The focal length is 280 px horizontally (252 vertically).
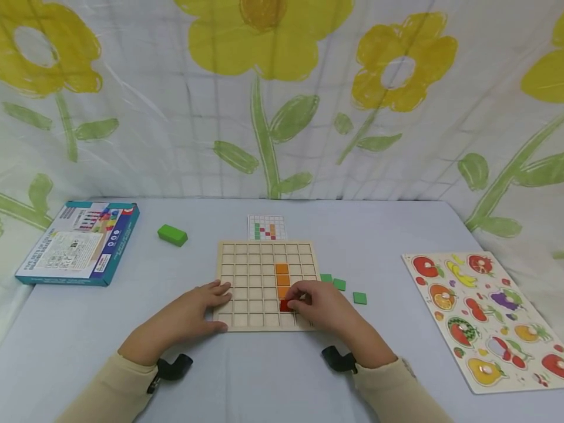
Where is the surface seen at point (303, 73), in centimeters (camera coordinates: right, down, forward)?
(3.7, -26.8, 49.2)

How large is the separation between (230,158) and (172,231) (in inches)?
8.94

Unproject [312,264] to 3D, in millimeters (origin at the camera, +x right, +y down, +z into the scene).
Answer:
(68, 131, 629)

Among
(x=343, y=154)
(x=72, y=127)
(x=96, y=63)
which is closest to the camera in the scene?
(x=96, y=63)

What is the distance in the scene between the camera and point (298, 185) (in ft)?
2.33

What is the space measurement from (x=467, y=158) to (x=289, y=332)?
0.61 meters

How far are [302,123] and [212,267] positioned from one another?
0.38m

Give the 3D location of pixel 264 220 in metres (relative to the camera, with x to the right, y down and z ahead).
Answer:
(-0.045, 0.026, 0.702)

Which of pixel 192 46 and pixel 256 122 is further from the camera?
pixel 256 122

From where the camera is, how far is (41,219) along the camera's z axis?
0.54 m

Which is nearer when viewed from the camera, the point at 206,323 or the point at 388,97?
the point at 206,323

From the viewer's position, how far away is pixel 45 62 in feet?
1.36

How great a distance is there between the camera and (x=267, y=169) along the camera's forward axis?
681 millimetres

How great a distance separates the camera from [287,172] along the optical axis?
673 mm

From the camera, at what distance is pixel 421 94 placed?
0.56 metres

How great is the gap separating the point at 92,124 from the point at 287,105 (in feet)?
1.26

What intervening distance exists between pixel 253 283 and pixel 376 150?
1.438 feet

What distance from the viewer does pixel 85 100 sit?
479 mm

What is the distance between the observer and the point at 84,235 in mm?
567

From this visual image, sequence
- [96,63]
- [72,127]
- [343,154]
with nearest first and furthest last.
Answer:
[96,63] → [72,127] → [343,154]

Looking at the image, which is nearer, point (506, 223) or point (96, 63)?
point (96, 63)

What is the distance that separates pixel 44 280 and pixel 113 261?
0.13 meters

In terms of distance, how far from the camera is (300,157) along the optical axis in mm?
638
